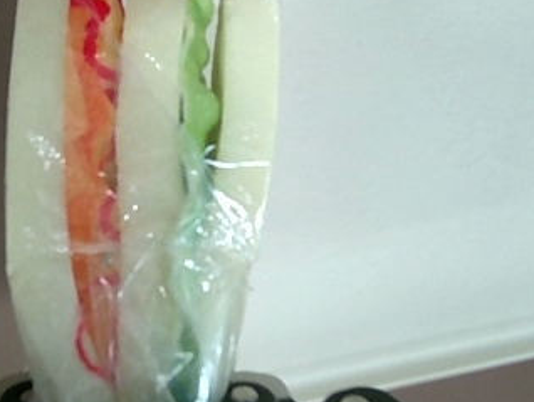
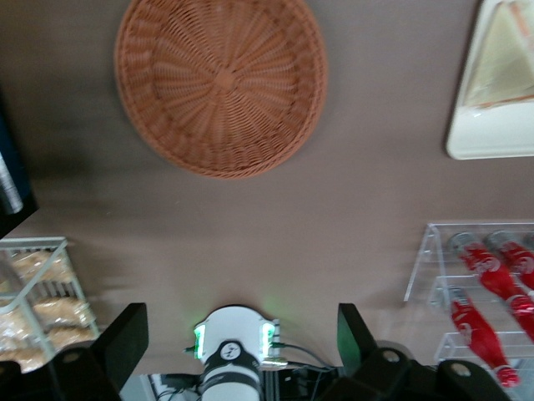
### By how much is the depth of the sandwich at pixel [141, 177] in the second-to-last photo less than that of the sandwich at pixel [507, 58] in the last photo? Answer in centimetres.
37

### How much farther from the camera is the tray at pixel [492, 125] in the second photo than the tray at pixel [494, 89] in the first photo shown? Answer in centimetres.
23

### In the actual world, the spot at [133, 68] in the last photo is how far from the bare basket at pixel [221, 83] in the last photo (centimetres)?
13

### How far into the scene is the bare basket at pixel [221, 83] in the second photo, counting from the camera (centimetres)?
50

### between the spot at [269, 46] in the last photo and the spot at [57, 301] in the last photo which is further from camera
spot at [57, 301] in the last photo

